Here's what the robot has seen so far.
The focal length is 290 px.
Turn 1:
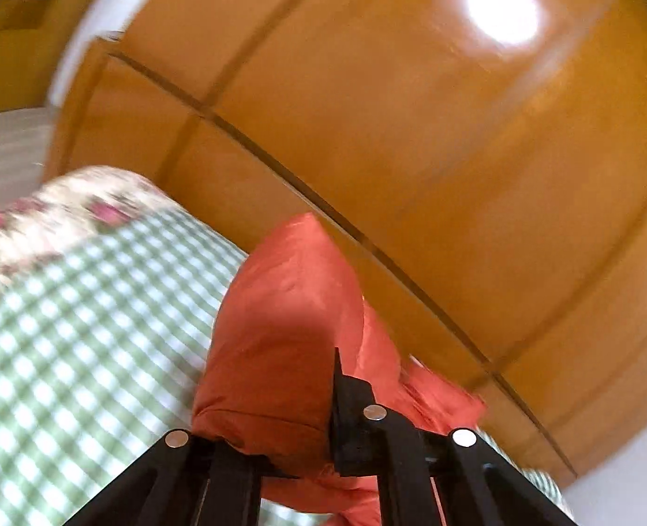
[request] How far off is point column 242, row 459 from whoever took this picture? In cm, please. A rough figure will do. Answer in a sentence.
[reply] The camera's distance to point column 242, row 459 comes out to 6 centimetres.
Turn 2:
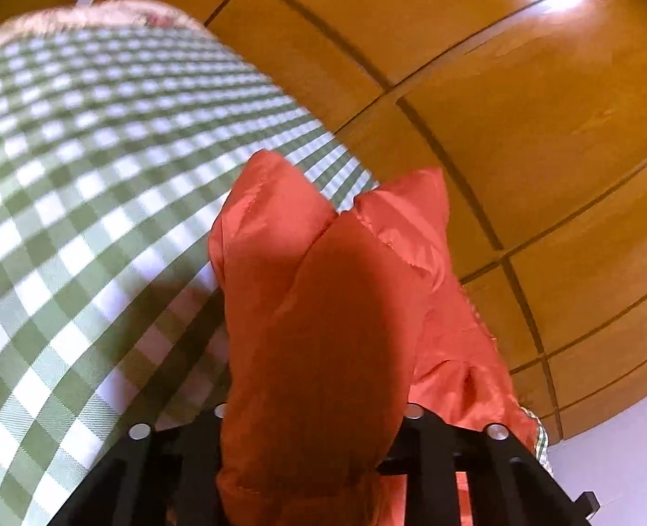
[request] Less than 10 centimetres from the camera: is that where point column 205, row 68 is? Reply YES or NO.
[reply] NO
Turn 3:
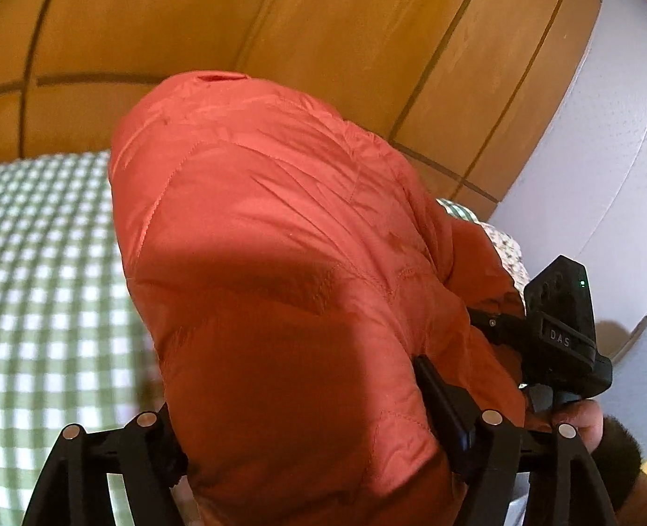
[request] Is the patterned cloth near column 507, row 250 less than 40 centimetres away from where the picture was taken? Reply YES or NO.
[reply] NO
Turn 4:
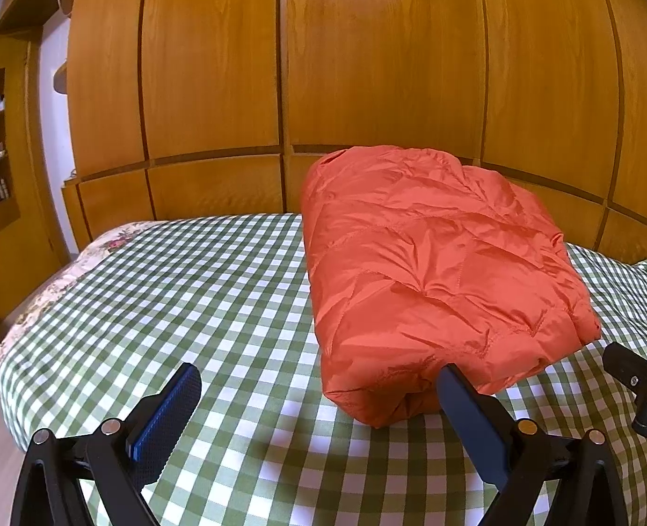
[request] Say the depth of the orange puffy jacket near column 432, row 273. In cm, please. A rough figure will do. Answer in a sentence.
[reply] Seen from the camera, the orange puffy jacket near column 432, row 273 lies at a depth of 15 centimetres.
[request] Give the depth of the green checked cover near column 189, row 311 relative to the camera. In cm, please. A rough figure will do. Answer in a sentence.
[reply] The picture puts the green checked cover near column 189, row 311 at a depth of 29 centimetres.
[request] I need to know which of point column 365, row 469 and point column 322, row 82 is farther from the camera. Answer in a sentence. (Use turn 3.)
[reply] Seen from the camera, of point column 365, row 469 and point column 322, row 82 the further one is point column 322, row 82.
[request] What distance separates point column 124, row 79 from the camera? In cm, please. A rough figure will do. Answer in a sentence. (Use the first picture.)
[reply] The camera depth at point column 124, row 79 is 43 centimetres.
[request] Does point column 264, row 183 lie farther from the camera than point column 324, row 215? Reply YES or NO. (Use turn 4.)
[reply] YES
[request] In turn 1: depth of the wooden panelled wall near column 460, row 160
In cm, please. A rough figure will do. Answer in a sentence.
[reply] The wooden panelled wall near column 460, row 160 appears at a camera distance of 41 centimetres.
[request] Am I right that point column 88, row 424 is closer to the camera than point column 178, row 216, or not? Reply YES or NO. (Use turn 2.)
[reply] YES
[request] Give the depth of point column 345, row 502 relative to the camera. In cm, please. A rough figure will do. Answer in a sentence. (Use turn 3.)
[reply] Point column 345, row 502 sits 6 centimetres from the camera.
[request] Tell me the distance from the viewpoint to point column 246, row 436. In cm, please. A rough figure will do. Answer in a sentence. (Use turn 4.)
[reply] The camera depth at point column 246, row 436 is 17 centimetres.
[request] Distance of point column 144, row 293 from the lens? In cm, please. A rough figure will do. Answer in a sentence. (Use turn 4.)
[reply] The picture puts point column 144, row 293 at a depth of 33 centimetres.
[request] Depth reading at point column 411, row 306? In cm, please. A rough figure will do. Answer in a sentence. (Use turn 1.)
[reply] Point column 411, row 306 appears at a camera distance of 51 centimetres.
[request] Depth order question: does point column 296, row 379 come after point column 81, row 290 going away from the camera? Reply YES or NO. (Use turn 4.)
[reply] NO
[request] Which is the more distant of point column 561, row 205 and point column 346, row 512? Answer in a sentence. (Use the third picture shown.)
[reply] Ranking point column 561, row 205 and point column 346, row 512 by depth, the farther comes out as point column 561, row 205.
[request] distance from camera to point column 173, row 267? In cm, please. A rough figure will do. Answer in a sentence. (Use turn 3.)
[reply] The depth of point column 173, row 267 is 8 centimetres.
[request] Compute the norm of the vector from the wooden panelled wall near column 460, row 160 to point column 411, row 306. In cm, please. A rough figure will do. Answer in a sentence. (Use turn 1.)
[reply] distance from the wooden panelled wall near column 460, row 160 to point column 411, row 306 is roughly 27 centimetres
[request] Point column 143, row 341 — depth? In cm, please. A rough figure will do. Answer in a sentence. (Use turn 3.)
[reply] Along the camera's viewing axis, point column 143, row 341 is 23 centimetres out.
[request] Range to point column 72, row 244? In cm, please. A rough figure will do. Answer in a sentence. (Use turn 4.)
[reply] Point column 72, row 244 is at a depth of 73 centimetres.
